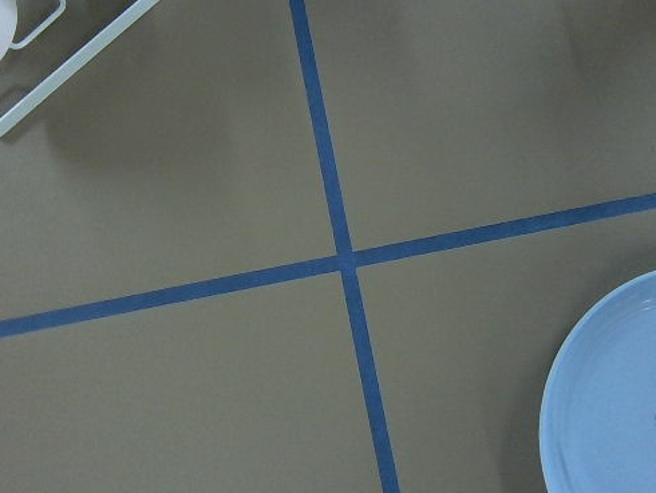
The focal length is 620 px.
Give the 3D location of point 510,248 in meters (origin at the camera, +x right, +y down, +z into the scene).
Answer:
(0.114, 0.001, 0.385)

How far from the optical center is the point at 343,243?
0.388 m

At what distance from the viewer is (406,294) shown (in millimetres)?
384

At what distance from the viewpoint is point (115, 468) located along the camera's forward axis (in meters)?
0.381

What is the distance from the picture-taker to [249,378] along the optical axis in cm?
38.3

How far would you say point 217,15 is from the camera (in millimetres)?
405

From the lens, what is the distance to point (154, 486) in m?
0.379

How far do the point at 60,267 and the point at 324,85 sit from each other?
201mm

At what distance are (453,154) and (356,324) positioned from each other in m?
0.123

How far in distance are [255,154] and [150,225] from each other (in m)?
0.079

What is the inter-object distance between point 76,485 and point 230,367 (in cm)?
11.4

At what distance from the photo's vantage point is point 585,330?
1.175 feet

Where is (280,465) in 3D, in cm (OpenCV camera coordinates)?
(-2.8, 13.1, 37.7)

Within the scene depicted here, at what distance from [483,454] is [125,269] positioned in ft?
0.808

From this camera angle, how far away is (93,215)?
39.6 centimetres

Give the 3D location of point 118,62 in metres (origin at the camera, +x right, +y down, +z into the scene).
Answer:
(-0.135, -0.119, 0.405)

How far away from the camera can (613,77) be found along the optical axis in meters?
0.392

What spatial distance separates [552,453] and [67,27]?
1.313ft
